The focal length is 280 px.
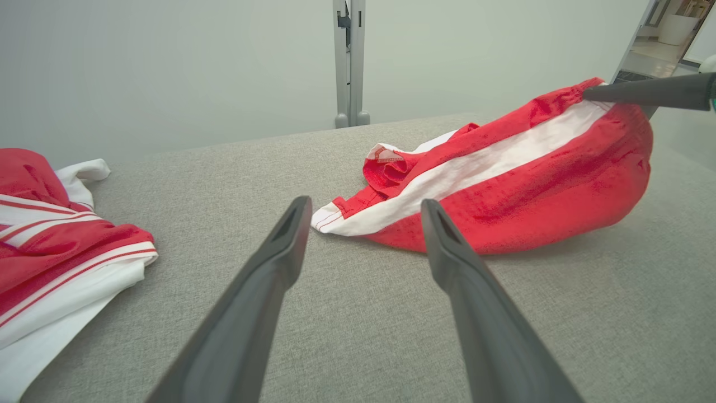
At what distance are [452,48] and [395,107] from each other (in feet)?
0.76

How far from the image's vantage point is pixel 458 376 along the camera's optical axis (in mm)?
177

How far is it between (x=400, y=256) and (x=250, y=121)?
649 mm

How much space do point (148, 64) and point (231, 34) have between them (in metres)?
0.20

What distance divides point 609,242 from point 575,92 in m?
0.15

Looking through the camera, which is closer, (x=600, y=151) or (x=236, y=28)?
(x=600, y=151)

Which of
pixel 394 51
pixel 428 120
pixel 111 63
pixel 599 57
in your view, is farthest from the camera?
pixel 599 57

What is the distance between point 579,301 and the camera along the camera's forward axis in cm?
21.8

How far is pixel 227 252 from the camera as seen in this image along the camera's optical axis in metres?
0.24

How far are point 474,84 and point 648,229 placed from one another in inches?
28.03

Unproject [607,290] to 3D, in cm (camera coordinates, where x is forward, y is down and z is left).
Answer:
(22.6, 8.3, -21.6)

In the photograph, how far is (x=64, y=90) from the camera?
561 mm

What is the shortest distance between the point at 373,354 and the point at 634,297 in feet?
0.76

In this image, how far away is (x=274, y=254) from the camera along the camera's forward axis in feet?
0.25

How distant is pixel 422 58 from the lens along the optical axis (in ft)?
2.56

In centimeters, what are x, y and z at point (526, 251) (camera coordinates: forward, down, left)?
(25.0, 5.4, -15.7)

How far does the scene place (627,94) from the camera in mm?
201

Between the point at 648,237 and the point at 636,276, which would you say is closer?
the point at 636,276

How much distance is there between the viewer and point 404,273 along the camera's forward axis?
22.8 cm

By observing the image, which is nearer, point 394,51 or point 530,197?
point 530,197

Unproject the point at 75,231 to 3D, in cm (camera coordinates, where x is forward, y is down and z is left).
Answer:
(19.9, 2.9, 21.5)

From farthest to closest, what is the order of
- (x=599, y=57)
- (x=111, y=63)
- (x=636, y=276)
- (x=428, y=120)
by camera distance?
(x=599, y=57) → (x=111, y=63) → (x=428, y=120) → (x=636, y=276)

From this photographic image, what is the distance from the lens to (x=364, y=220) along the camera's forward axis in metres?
0.24
